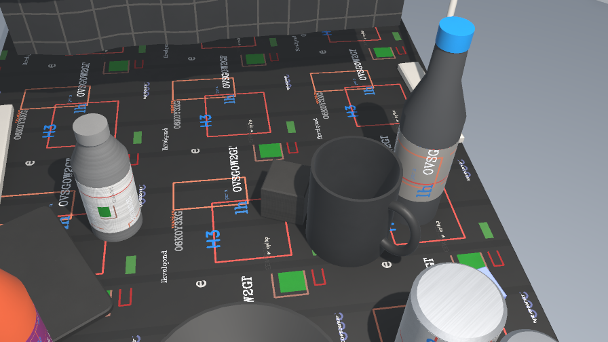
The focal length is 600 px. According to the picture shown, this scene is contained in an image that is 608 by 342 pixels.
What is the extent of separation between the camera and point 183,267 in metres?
0.60

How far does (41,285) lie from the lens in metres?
0.57

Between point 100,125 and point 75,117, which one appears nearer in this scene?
point 100,125

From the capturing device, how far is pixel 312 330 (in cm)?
53.3

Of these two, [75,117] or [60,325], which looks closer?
[60,325]

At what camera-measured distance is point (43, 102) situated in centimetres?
76.4

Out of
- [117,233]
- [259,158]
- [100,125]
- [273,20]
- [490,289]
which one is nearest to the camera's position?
[490,289]

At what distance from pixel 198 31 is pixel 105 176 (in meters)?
0.20

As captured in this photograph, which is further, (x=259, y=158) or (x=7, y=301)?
(x=259, y=158)

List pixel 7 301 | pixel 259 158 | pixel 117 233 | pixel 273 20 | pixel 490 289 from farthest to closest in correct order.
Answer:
pixel 259 158, pixel 273 20, pixel 117 233, pixel 490 289, pixel 7 301

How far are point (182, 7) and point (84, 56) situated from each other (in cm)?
27.9

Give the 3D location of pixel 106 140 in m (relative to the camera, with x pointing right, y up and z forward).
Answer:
(-0.179, 0.027, 0.546)

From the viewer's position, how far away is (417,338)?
0.46 m

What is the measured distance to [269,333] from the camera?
1.776 feet

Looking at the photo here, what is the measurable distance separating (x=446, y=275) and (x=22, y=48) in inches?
18.91

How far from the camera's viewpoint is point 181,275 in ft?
1.95

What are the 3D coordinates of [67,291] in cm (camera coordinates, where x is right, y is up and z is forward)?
(-22.3, -11.3, 56.6)

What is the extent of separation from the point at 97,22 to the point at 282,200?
0.26 metres

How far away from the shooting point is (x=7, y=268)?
58.0 cm

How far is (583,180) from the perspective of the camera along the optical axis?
6.449 ft

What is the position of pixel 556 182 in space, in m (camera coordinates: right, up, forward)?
(0.820, -0.036, 1.953)

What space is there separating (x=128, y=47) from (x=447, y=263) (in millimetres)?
578

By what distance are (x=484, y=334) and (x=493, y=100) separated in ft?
6.30
